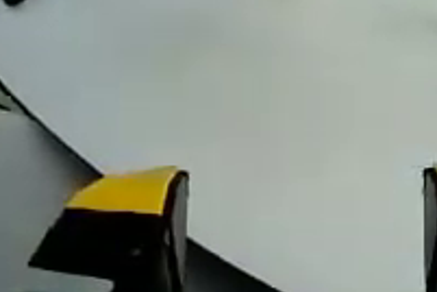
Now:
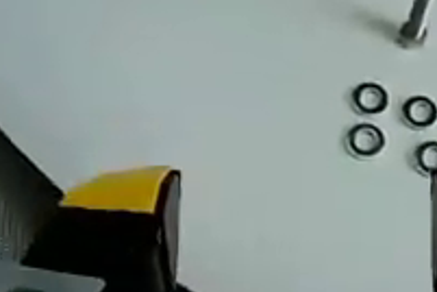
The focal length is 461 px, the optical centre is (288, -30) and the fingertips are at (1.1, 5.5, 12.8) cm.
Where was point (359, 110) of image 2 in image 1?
out of view
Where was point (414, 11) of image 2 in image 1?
out of view
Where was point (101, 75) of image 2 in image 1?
[209, 126]
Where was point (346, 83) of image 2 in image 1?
out of view
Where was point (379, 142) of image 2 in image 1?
out of view
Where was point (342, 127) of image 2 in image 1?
out of view
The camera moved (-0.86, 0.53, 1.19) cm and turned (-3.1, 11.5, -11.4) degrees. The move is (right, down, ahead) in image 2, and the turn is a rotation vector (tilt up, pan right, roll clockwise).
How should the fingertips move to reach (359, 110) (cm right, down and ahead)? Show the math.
Same point in image 1: out of view, so can't triangulate
Depth ≈ 23.2 cm
Right of the camera ≈ 3.7 cm
Down from the camera ≈ 7.3 cm
Offset = (right, down, depth) - fingertips = (3.7, 7.3, 23.2) - (1.1, 5.5, 12.8) = (2.6, 1.8, 10.4) cm
Between the fingers? no
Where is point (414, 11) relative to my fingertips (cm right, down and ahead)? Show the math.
Same point in image 1: out of view, so can't triangulate
Depth ≈ 23.9 cm
Right of the camera ≈ 6.7 cm
Down from the camera ≈ 2.2 cm
Offset = (right, down, depth) - fingertips = (6.7, 2.2, 23.9) - (1.1, 5.5, 12.8) = (5.6, -3.3, 11.1) cm
Between the fingers? no
